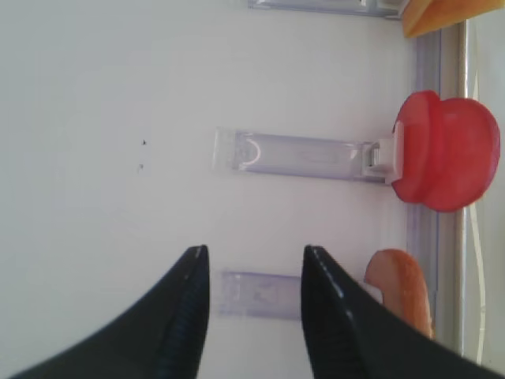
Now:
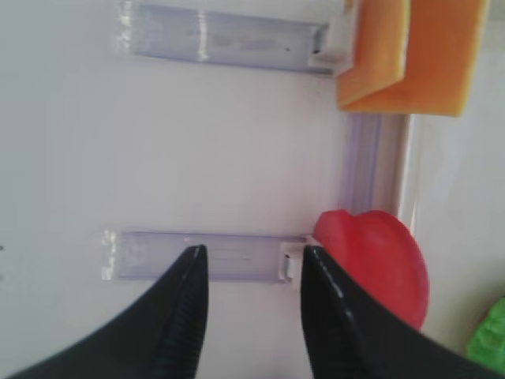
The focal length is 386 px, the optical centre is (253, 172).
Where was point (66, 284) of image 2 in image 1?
[190, 174]
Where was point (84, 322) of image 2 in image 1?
[201, 205]
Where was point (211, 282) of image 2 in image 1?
[303, 178]
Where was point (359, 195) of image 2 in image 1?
hidden
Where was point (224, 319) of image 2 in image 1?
[314, 210]
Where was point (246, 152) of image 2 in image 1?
[330, 76]
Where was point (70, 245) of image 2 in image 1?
[194, 144]
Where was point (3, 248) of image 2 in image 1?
[145, 144]
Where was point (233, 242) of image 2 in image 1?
[320, 146]
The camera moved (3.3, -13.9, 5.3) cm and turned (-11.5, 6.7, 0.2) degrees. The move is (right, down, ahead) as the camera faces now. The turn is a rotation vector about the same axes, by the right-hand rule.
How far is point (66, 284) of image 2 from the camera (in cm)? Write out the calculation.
In image 1: (190, 174)
Lens distortion: small
Corrected for the turn = (190, 174) rotated by (11.5, -6.7, -0.2) degrees = (141, 95)
Parallax in y = 95 − 284 = -189 px
Pixels from centre = 95 − 172 = -77 px
Depth = (focal length × move down − pixels from centre × move ahead) / parallax = (386 × (-13.9) − (-77) × 5.3) / (-189) = (-5365.4 − (-408.1)) / (-189) = -4957.3 / (-189) = 26.2 cm
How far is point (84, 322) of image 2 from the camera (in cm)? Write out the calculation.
In image 1: (201, 205)
Lens distortion: small
Corrected for the turn = (201, 205) rotated by (11.5, -6.7, -0.2) degrees = (154, 127)
Parallax in y = 127 − 322 = -195 px
Pixels from centre = 127 − 172 = -45 px
Depth = (focal length × move down − pixels from centre × move ahead) / parallax = (386 × (-13.9) − (-45) × 5.3) / (-195) = (-5365.4 − (-238.5)) / (-195) = -5126.9 / (-195) = 26.3 cm
